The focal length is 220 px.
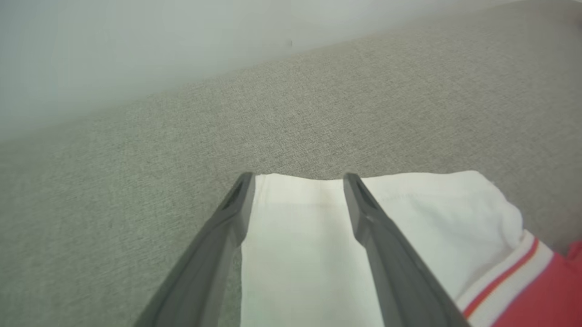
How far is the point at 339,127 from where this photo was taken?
17.7 cm

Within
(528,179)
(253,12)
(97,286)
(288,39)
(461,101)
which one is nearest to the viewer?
(97,286)

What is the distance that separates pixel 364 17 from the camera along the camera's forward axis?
1.222 ft

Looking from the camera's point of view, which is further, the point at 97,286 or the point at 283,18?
the point at 283,18

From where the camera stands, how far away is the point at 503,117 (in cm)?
18.8

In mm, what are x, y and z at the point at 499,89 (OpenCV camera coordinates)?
(209, -66, 214)

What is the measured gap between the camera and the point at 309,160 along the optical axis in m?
0.16

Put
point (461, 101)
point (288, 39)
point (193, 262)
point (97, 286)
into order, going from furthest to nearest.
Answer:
point (288, 39) > point (461, 101) > point (97, 286) > point (193, 262)

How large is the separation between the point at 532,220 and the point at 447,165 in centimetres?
5.9

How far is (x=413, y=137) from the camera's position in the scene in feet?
0.56

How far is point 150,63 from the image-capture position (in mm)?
299

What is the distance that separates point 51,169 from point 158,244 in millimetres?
116

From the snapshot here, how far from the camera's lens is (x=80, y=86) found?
0.28 metres

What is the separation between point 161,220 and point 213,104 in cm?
10.1

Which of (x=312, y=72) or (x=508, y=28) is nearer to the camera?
(x=312, y=72)

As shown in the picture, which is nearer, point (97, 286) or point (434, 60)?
point (97, 286)

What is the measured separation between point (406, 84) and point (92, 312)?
282 millimetres

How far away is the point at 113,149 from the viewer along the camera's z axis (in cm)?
15.9

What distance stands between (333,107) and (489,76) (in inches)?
7.23

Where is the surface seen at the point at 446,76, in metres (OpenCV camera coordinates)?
(0.161, -0.082, 0.225)

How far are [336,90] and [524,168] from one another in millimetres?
156

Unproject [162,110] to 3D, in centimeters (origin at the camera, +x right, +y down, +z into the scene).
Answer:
(-10.9, -3.7, 18.3)

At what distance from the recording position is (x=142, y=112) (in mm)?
181
